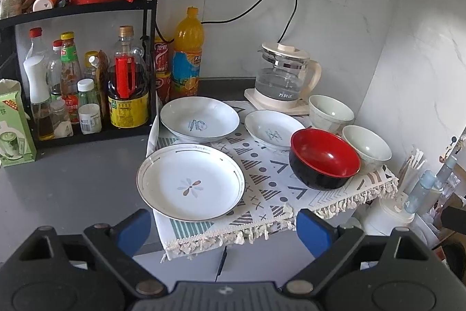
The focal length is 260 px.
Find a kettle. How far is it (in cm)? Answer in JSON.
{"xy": [284, 78], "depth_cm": 70.3}
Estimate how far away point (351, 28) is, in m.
0.911
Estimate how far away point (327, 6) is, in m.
0.801
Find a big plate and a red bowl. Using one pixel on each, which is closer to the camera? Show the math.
Big plate: at (191, 181), depth ≈ 49.9 cm
Red bowl: at (324, 162), depth ≈ 57.5 cm
Comparison: 49.9 < 57.5
Closer to the camera: big plate
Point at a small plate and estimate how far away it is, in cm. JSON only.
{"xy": [274, 127], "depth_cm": 70.5}
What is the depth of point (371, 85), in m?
1.191
